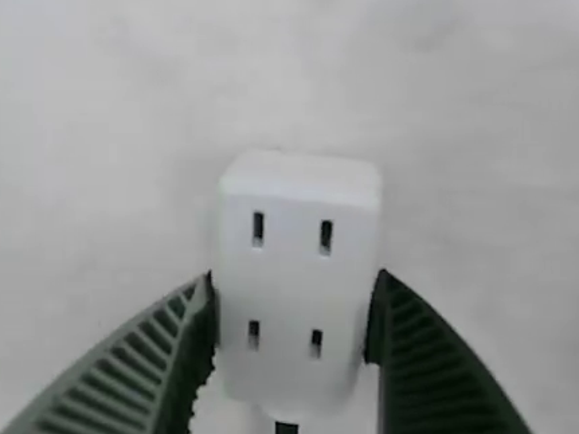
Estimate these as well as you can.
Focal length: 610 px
Operator: The spot at (410,118): more than 19 cm from the lens or not?
Robot: No.
Operator: Estimate depth: the outlet block seen at (298,212). Report lengths in cm. Number only.
Robot: 10.5
Operator: Distance of the outlet block seen at (298,212) relative to the spot at (310,294), in cm? Number only.
Robot: 1.6
Operator: How far away does the spot at (77,343) sit from the point where this was shot, in cm? Number only.
Robot: 12.5
Operator: So how far away from us is the spot at (112,245) in this picture, in cm? Number only.
Robot: 11.5
Operator: Straight-line distance, the spot at (211,370) to the spot at (410,118), in cm? Number only.
Robot: 6.0
Operator: Compute the norm of the vector from the spot at (77,343) to the spot at (426,250). Report lengths in cm. Number only.
Robot: 7.3
